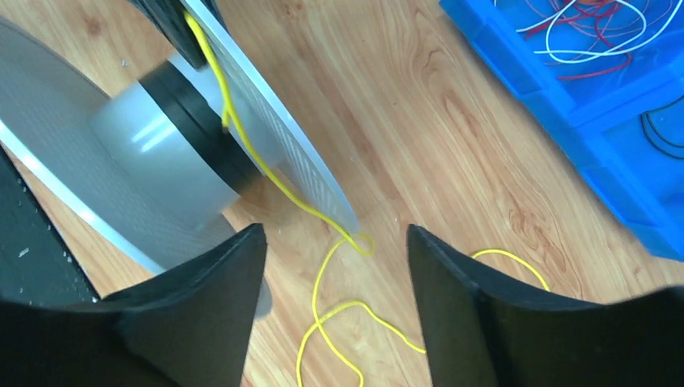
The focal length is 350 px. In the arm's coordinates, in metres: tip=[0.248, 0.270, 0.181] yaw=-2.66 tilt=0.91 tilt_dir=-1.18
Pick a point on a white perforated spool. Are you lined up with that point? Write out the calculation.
White perforated spool: at (285, 129)
Where the gripper would land if it went straight down: (312, 217)
Error right in the image: about -0.015 m
Error up in the image: about 0.038 m
Image right, in the arm's axes = (cos(yaw), sin(yaw)) = (cos(-2.66), sin(-2.66)) = (-0.886, -0.463)
Image up, in the arm's axes = (-sin(yaw), cos(yaw)) = (0.463, -0.886)
Move = error right * image right + error up * image up = -0.015 * (-0.886, -0.463) + 0.038 * (0.463, -0.886) = (0.031, -0.027) m
New position = tip + move = (0.248, 0.270) + (0.031, -0.027) = (0.279, 0.243) m
Length of the move = sqrt(0.031^2 + (-0.027)^2) = 0.041 m
Lined up (within 0.02 m)? 0.041 >= 0.02, so no
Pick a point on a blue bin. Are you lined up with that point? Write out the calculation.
Blue bin: at (587, 110)
Where the gripper would land if it went straight down: (312, 217)
Error right in the image: about 0.210 m
Error up in the image: about 0.084 m
Image right, in the arm's axes = (cos(yaw), sin(yaw)) = (cos(-2.66), sin(-2.66)) = (-0.886, -0.463)
Image up, in the arm's axes = (-sin(yaw), cos(yaw)) = (0.463, -0.886)
Move = error right * image right + error up * image up = 0.210 * (-0.886, -0.463) + 0.084 * (0.463, -0.886) = (-0.147, -0.172) m
New position = tip + move = (0.248, 0.270) + (-0.147, -0.172) = (0.101, 0.098) m
Length of the move = sqrt((-0.147)^2 + (-0.172)^2) = 0.226 m
Lined up (within 0.02 m)? 0.226 >= 0.02, so no
